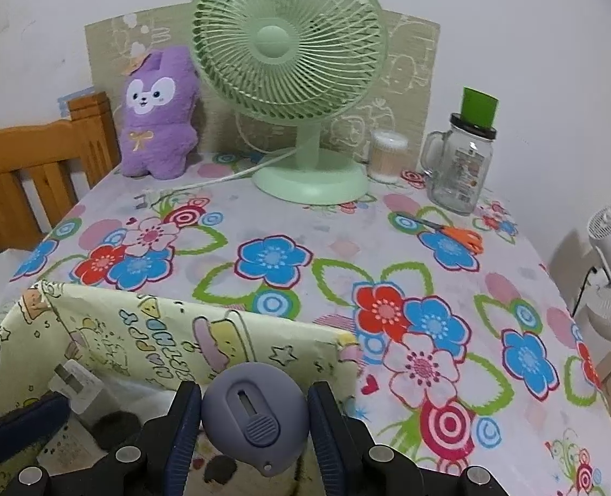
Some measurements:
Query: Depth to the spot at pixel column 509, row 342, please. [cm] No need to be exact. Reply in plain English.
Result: As far as I can tell, the spot at pixel column 509, row 342 is 28cm from the camera.
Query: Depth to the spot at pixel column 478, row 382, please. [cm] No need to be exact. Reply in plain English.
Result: As far as I can tell, the spot at pixel column 478, row 382 is 24cm from the camera.
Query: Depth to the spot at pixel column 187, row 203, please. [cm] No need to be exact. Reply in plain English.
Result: As far as I can tell, the spot at pixel column 187, row 203 is 42cm from the camera.
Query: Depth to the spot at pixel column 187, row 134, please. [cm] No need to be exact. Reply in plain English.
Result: As far as I can tell, the spot at pixel column 187, row 134 is 47cm from the camera.
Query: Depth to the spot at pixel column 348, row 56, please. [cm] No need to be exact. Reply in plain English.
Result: As far as I can tell, the spot at pixel column 348, row 56 is 29cm from the camera.
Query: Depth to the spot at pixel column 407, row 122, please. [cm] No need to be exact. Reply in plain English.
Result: As far as I can tell, the spot at pixel column 407, row 122 is 54cm from the camera.
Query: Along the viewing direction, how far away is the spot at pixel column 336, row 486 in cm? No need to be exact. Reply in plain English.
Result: The range from the camera to the spot at pixel column 336, row 486 is 7cm.
